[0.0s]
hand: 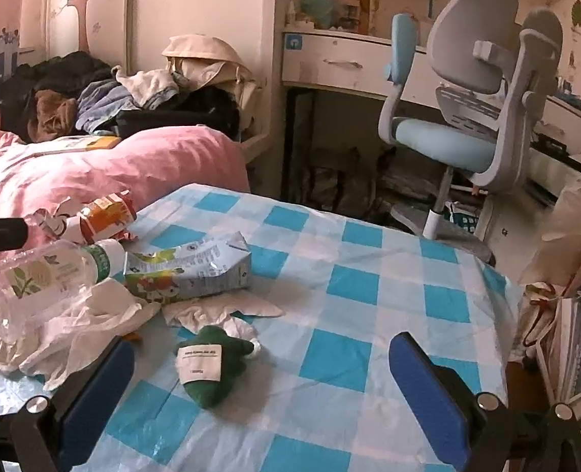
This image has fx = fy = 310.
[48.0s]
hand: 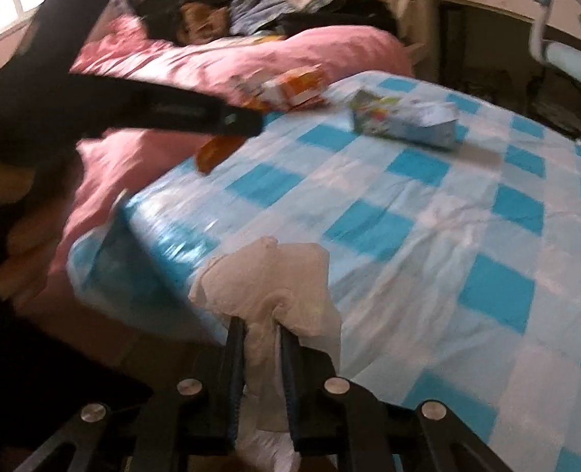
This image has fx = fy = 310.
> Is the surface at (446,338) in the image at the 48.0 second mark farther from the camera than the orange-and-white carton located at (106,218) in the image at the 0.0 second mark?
No.
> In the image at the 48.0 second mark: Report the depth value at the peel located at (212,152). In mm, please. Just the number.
197
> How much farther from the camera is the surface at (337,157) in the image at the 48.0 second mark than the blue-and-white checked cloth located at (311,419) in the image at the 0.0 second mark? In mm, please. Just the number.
119
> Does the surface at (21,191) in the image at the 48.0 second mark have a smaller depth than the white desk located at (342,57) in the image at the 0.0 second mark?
Yes.
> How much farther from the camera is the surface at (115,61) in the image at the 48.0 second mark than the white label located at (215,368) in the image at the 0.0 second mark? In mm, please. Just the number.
662
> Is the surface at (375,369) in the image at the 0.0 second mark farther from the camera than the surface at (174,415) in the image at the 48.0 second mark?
Yes.
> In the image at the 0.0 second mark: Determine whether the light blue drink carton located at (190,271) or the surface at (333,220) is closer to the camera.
light blue drink carton located at (190,271)
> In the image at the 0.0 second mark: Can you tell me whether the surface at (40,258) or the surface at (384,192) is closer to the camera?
surface at (40,258)
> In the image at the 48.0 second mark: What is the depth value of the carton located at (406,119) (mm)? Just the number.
305
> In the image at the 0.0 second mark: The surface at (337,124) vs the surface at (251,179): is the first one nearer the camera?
No.
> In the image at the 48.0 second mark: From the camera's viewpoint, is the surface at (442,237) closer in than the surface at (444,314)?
No.
